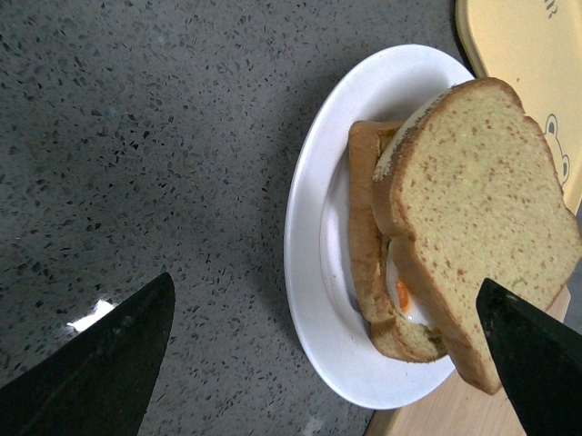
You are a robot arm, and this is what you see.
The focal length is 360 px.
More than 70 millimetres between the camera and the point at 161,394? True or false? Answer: true
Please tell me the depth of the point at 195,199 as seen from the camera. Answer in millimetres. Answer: roughly 151 millimetres
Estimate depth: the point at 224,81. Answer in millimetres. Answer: roughly 155 millimetres
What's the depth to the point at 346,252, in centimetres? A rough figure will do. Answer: roughly 19 centimetres
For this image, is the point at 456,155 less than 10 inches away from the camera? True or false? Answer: true
